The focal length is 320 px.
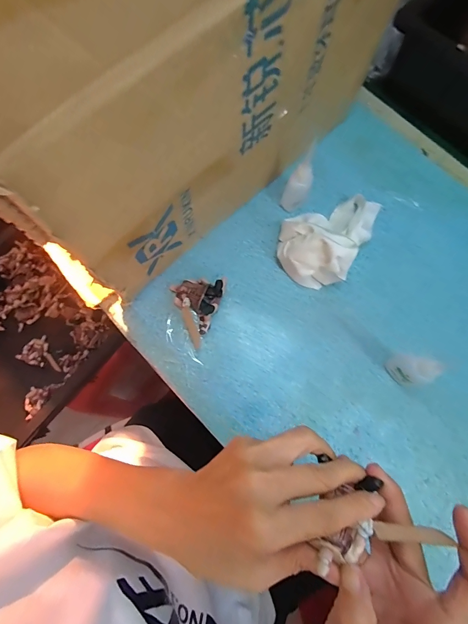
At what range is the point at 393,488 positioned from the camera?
0.669 ft

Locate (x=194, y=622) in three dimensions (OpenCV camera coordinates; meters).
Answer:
(-0.033, 0.266, 0.280)

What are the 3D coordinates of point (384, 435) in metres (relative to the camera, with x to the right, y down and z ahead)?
(0.154, 0.126, 0.332)

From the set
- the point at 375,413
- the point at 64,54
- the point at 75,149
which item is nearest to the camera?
the point at 64,54

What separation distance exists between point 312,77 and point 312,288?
0.198m

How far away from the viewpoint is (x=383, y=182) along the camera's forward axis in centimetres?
39.6

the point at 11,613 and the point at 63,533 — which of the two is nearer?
the point at 11,613

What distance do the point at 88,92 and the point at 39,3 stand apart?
0.116 ft

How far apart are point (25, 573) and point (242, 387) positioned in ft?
0.700

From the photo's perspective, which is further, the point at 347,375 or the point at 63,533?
the point at 347,375

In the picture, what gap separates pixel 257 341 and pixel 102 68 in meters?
0.260

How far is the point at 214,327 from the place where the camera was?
35.1 centimetres

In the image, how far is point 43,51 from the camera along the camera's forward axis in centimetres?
12.4

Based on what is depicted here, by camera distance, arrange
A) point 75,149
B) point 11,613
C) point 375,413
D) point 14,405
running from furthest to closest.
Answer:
point 14,405 > point 375,413 > point 11,613 > point 75,149

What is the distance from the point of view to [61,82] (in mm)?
137

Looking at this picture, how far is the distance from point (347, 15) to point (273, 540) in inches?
14.12

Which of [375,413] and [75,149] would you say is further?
[375,413]

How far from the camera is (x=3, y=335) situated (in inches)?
25.96

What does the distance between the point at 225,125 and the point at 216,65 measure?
48 mm

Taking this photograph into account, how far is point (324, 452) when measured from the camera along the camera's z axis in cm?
21.5

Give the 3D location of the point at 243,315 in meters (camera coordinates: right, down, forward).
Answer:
(0.010, 0.004, 0.353)

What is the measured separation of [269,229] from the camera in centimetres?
38.3

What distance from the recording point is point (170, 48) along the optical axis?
159 mm
